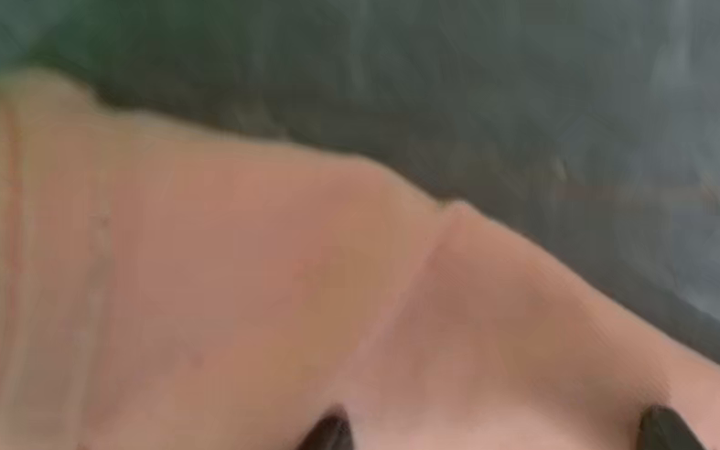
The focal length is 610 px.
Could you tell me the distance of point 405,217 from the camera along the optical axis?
94 mm

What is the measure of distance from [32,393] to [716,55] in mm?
111

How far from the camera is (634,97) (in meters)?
0.09

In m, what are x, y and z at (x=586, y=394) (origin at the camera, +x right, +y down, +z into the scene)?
(0.038, 0.026, 0.101)

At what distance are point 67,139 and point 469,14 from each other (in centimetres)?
5.7

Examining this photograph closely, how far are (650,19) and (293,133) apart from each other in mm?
56

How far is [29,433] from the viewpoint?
10.7 centimetres

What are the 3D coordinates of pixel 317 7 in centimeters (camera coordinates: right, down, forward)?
(-0.6, -2.9, 8.6)

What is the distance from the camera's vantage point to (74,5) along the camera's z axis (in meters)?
0.09

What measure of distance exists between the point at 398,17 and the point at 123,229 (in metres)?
0.05

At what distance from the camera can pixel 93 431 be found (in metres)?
0.11

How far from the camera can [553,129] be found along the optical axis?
89 millimetres

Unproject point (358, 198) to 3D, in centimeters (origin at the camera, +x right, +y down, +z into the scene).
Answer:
(0.0, -0.4, 9.4)

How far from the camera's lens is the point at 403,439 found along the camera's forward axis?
10.5 centimetres

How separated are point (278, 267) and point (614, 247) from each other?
5.2 centimetres

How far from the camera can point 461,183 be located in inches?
3.65

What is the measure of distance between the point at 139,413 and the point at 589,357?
0.224ft

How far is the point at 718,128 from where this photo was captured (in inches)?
3.44
